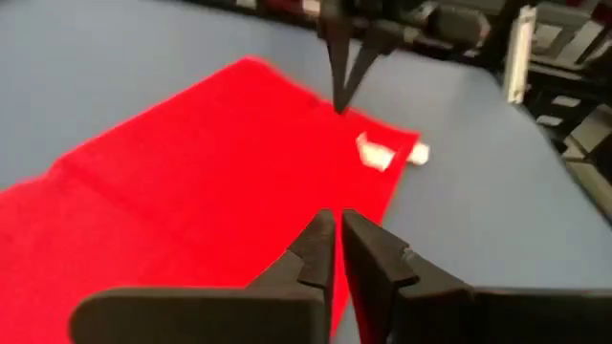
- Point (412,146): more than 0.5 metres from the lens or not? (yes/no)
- No
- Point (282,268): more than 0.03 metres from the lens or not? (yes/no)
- Yes
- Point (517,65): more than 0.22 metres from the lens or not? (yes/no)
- Yes
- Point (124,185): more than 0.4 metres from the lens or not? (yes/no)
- No
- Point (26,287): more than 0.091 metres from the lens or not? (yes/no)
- Yes
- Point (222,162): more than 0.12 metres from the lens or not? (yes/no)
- Yes
